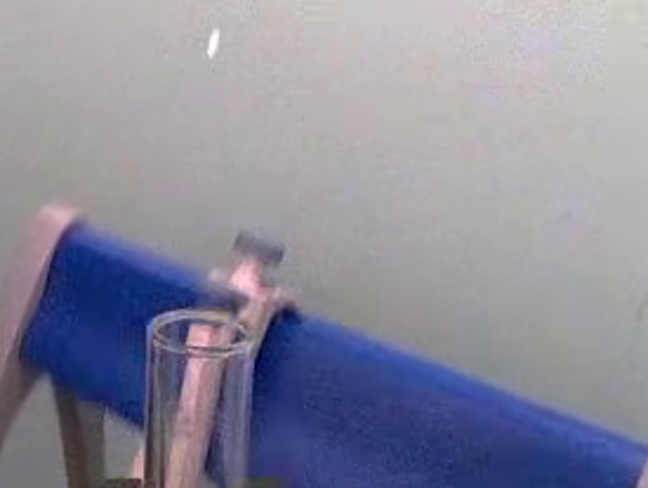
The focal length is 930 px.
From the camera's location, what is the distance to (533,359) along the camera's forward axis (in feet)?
1.377

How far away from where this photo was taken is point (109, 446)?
0.551 m

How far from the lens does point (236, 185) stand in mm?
498

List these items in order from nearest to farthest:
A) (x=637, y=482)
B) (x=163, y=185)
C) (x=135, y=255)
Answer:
(x=637, y=482)
(x=135, y=255)
(x=163, y=185)

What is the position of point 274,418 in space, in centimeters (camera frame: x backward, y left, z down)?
(-34.6, 1.9, 6.4)

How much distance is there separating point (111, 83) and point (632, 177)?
0.971 feet

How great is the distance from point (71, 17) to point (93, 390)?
10.48 inches

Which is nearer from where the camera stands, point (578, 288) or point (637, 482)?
point (637, 482)

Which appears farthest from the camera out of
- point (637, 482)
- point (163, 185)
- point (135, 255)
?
point (163, 185)

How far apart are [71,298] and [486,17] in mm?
220

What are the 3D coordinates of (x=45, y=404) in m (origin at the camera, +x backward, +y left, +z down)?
(-0.598, 0.184, 0.107)

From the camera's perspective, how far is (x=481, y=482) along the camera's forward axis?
307mm

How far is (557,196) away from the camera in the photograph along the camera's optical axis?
0.409 m

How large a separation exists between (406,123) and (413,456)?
17.7 cm

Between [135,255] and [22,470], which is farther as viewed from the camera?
[22,470]

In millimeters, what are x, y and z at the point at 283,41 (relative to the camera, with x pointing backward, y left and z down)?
(-475, 21, -103)

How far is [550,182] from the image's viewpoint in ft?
1.348

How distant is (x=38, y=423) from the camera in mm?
601

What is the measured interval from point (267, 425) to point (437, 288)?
0.127 m

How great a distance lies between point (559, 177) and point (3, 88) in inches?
14.57

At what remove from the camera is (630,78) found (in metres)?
0.391

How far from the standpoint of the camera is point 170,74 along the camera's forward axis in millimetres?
517
